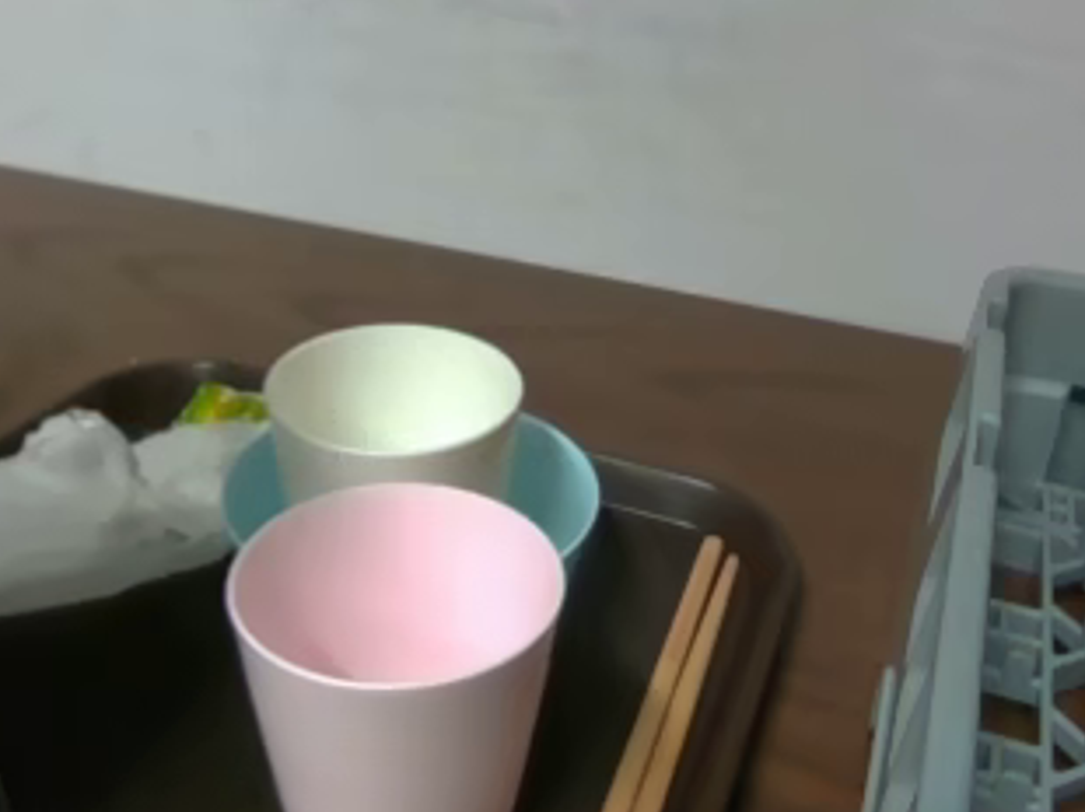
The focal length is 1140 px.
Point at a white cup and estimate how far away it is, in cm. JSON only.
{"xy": [397, 393], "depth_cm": 35.7}
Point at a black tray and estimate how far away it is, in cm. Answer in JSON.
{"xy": [92, 687], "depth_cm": 34.1}
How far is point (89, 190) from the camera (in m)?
0.734
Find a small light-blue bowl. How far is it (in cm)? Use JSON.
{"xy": [551, 495], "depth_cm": 37.4}
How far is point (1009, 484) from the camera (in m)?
0.440
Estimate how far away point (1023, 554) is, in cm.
41.2
